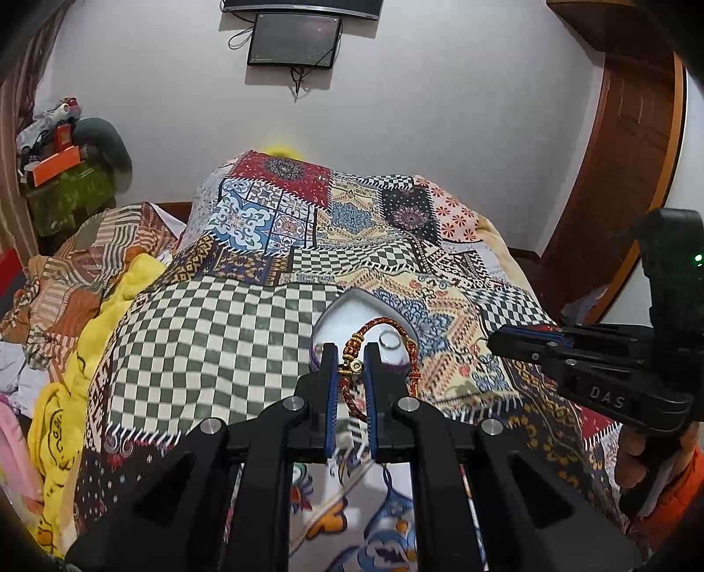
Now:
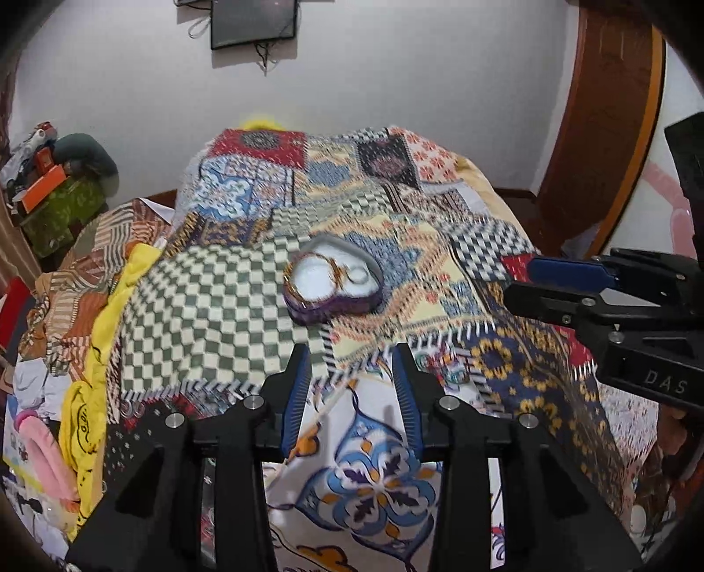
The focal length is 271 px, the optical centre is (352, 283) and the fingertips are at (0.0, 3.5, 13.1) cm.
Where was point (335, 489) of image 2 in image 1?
[367, 567]
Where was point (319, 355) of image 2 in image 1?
[344, 423]
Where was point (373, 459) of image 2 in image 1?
[409, 539]
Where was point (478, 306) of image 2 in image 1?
[505, 380]
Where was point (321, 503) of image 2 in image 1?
out of view
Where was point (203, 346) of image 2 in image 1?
[211, 396]
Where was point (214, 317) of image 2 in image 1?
[226, 363]
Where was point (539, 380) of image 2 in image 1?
[561, 455]
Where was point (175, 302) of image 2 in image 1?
[181, 336]
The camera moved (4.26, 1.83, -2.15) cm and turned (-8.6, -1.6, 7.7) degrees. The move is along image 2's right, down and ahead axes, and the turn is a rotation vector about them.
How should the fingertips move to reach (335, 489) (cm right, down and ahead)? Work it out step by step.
Same point in image 1: (367, 567)
Lens distortion: too large to triangulate
Depth by eye: about 13.4 cm
Right of the camera: about -1.0 cm
Down from the camera: about 13.0 cm
From the fingertips = (right, down, depth) - fingertips = (-1.0, 13.0, 13.4) - (0.0, 3.5, 13.1) = (-1.0, 9.5, 0.3) cm
Between the fingers? no
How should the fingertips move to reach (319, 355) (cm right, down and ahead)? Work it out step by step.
Same point in image 1: (344, 423)
Lens distortion: small
Without the rotation = (344, 423) rotated by (8.6, 1.6, -7.7) degrees = (367, 374)
Parallax in x = 367 - 319 = 48 px
Pixels from centre = 367 - 352 = 15 px
Depth = (focal length * move right - pixels from centre * move ahead) / parallax = (271 * 4.26 - 15 * (-2.15)) / 48 = (1154.46 - (-32.25)) / 48 = 1186.71 / 48 = 24.7 cm
Right of the camera: about -3.1 cm
Down from the camera: about 6.7 cm
From the fingertips = (right, down, depth) - fingertips = (-3.1, 6.7, 24.7) - (0.0, 3.5, 13.1) = (-3.1, 3.2, 11.6) cm
Between the fingers? no
